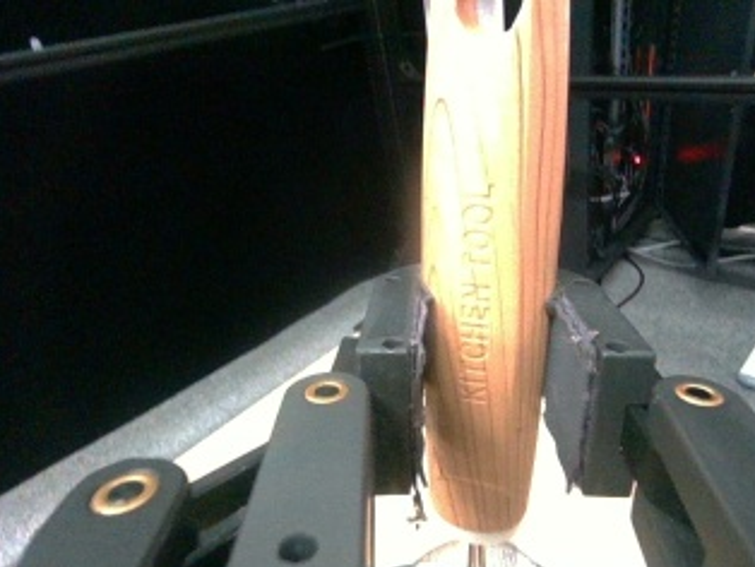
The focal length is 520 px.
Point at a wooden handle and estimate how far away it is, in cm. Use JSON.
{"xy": [496, 104], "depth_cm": 8.2}
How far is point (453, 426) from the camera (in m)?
0.105
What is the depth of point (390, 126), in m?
1.241
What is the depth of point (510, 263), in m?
0.090
